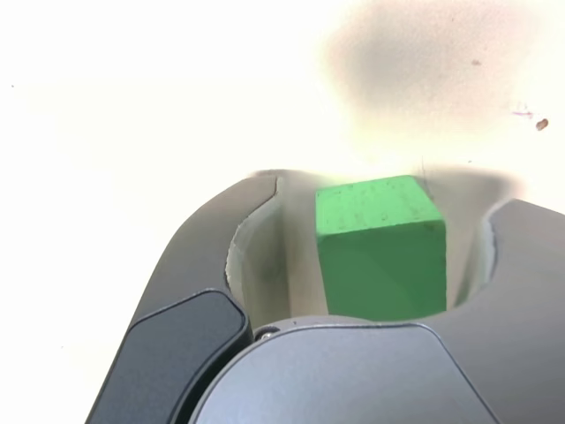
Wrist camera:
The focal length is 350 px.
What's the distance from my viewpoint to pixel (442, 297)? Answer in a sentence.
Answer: It's about 11.8 centimetres away.
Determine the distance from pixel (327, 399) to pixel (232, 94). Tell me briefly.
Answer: Roughly 11.2 centimetres.
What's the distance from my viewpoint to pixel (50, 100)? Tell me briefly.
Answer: 13.9 centimetres or so.
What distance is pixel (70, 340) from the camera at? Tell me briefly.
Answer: 19.7 centimetres, roughly.
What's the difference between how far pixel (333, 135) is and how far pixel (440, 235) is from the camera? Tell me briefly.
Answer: 2.6 centimetres, approximately.
